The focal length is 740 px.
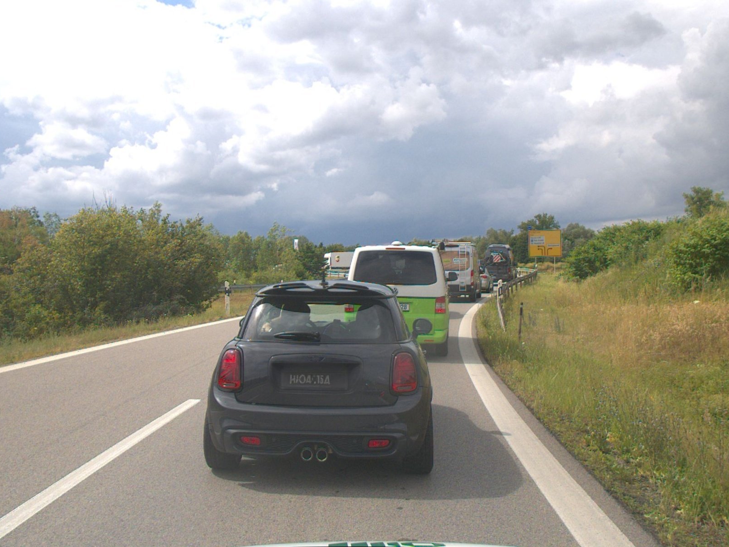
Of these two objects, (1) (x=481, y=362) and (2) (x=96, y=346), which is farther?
(2) (x=96, y=346)

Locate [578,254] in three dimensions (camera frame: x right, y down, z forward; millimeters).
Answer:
(20479, -1774, 70762)

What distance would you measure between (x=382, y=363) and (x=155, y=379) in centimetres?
585

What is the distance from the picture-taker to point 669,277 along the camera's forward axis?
26120 millimetres

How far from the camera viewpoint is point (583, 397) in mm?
8550

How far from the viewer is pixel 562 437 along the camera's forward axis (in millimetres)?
7121

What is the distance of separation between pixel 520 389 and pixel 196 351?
6617mm

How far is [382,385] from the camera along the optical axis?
5.21 m

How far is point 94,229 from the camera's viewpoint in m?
27.4

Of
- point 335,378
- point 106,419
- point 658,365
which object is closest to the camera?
point 335,378

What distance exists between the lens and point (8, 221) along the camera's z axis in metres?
63.8

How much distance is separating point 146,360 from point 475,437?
24.2ft

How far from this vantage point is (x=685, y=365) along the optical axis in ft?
37.9

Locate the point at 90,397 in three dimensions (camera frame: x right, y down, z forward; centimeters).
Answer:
(-333, 143, 890)

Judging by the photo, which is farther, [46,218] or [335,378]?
[46,218]

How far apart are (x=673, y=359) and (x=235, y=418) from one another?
8.70 meters

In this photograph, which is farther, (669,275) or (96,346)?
(669,275)

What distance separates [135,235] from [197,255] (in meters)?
6.68

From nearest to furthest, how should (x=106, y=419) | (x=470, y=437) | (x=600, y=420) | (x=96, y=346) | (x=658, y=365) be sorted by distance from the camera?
1. (x=470, y=437)
2. (x=106, y=419)
3. (x=600, y=420)
4. (x=658, y=365)
5. (x=96, y=346)

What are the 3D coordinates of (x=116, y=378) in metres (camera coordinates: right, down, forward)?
(-3.47, 1.40, 10.24)

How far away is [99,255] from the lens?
2705 centimetres

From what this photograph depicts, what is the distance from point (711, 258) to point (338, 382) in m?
22.0

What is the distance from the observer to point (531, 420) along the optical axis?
7639mm
